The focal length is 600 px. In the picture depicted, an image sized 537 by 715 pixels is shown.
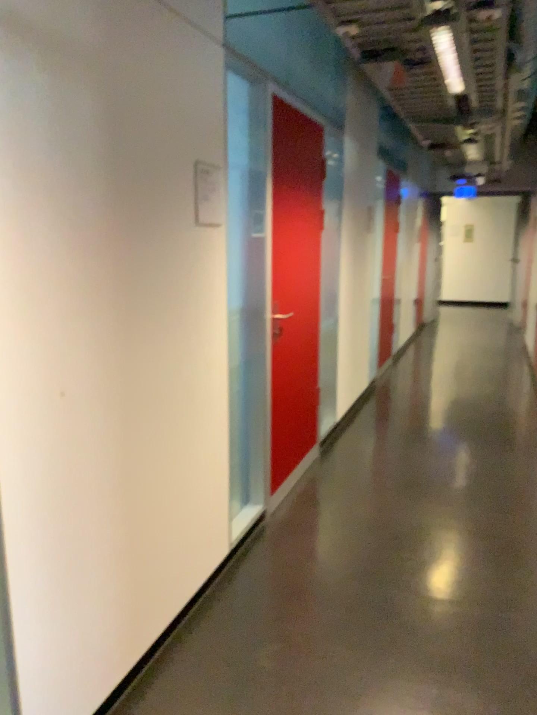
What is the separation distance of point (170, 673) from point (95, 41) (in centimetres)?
194

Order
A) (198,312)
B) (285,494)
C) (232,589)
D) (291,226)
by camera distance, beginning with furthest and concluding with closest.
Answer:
(285,494)
(291,226)
(232,589)
(198,312)

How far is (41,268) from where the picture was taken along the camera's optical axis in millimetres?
1415

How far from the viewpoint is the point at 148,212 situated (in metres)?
1.84

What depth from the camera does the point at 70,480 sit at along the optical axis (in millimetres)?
1594

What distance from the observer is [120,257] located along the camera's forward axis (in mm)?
1725

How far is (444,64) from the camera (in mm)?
2850

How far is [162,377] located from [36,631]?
81 centimetres

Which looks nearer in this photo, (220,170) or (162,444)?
(162,444)

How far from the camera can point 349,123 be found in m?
3.73

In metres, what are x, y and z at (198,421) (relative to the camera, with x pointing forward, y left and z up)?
(2.30, 0.26, -0.28)

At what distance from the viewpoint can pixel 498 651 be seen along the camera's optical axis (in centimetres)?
214

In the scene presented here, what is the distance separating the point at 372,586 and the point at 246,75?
2.35 metres

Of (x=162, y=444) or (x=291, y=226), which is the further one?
(x=291, y=226)

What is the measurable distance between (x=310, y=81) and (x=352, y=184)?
857 millimetres

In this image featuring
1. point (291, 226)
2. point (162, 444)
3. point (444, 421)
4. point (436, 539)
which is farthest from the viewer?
point (444, 421)

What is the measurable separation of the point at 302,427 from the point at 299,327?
0.57 metres

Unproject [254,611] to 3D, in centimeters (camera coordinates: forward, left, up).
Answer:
(235, 5, -102)

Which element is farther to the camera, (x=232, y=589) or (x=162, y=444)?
(x=232, y=589)

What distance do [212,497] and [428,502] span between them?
144cm

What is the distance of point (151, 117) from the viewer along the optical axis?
6.08 ft

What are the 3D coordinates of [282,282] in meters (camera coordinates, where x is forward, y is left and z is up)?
(3.07, -0.08, 0.34)

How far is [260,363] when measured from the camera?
10.1 feet
